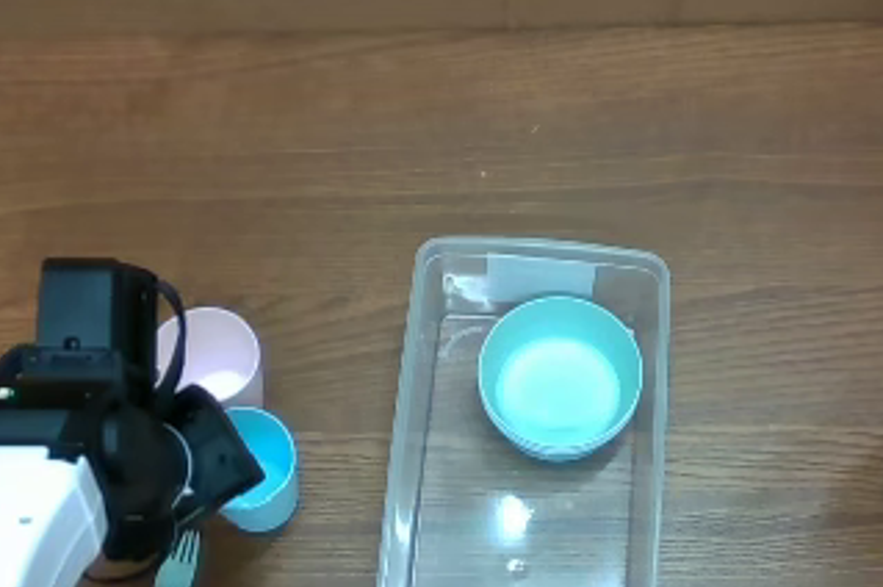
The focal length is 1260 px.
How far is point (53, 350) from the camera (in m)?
0.629
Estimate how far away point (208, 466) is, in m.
0.743
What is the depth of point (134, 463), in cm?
59.9
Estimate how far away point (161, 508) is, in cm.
70.9
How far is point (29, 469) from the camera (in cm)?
53.5
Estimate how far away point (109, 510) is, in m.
0.581
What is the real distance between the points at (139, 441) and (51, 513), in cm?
9.0
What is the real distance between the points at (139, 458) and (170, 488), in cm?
9.3
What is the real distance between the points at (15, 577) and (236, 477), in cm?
24.9
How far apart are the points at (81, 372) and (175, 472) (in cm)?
9.2
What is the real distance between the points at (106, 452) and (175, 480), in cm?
12.6
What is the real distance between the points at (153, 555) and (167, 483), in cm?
9.3
